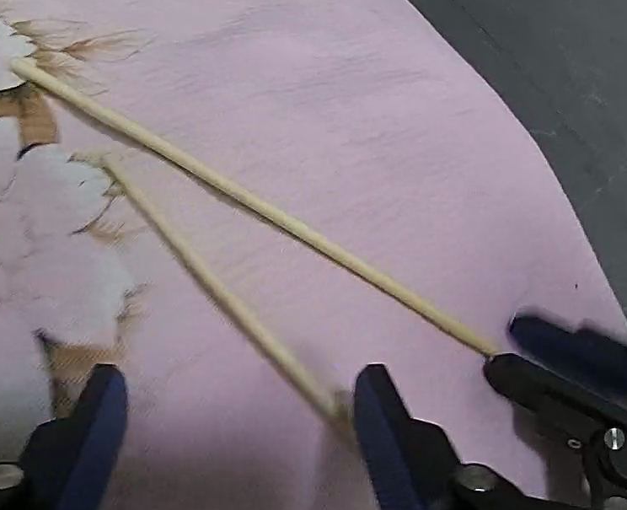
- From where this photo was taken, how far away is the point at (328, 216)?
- 0.168 metres
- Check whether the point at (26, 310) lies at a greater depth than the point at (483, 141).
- nope
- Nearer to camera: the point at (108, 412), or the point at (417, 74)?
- the point at (108, 412)
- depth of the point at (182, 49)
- 0.186 metres
